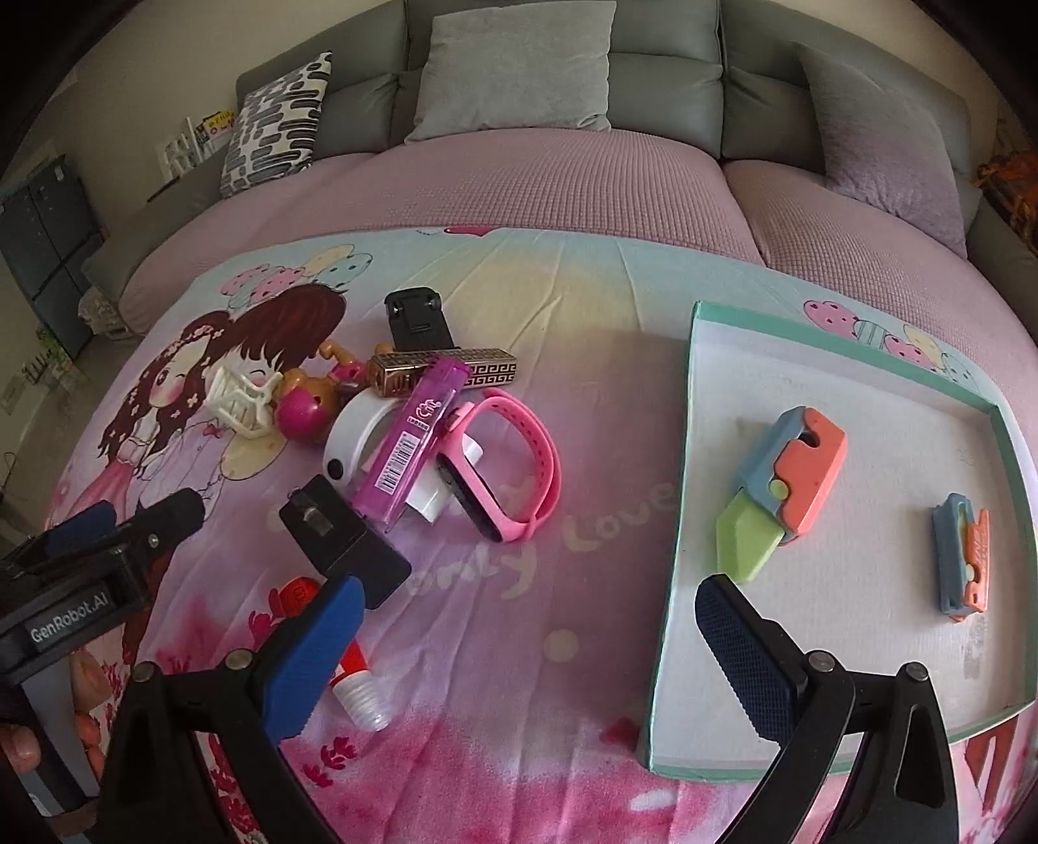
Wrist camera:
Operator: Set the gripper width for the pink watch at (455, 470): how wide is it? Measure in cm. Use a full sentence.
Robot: Measured across, the pink watch at (455, 470) comes to 5.1 centimetres.
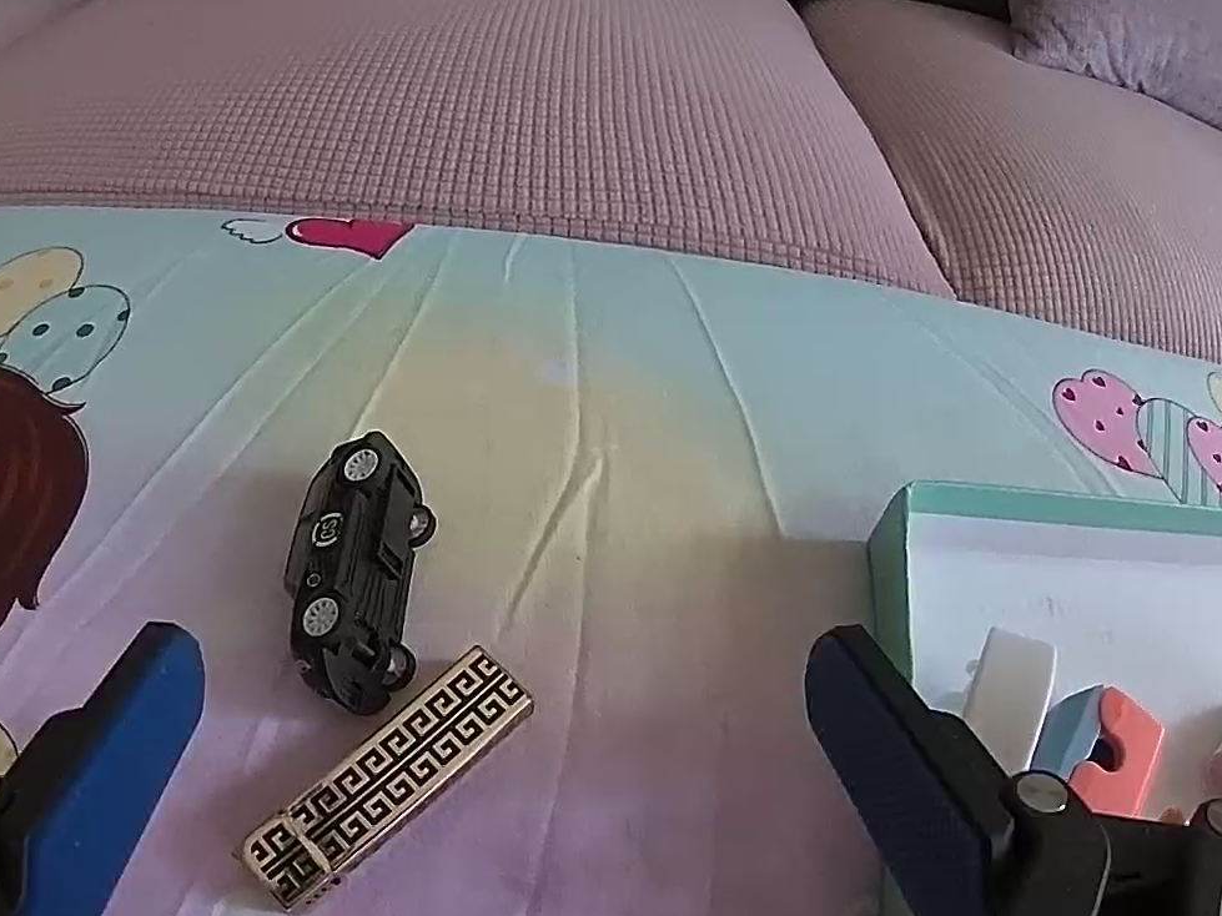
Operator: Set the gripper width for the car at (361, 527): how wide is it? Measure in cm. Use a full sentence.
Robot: Measured across, the car at (361, 527) comes to 3.3 centimetres.
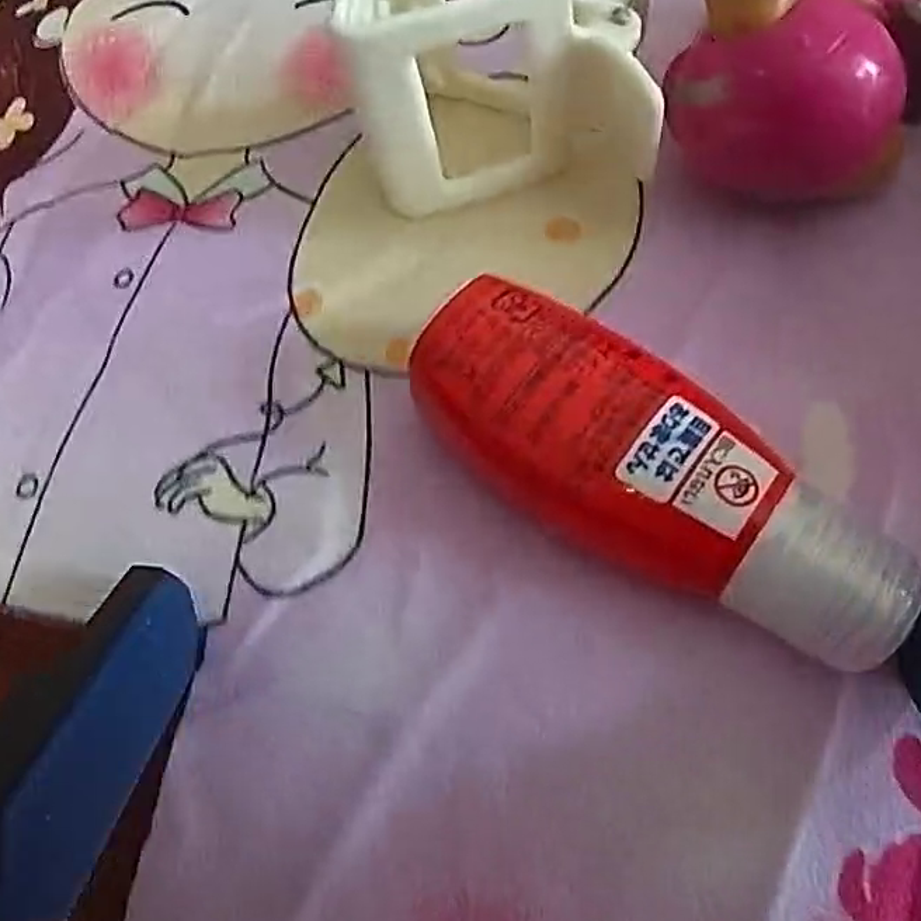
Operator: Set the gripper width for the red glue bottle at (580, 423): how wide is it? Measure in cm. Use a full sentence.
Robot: Measured across, the red glue bottle at (580, 423) comes to 2.5 centimetres.
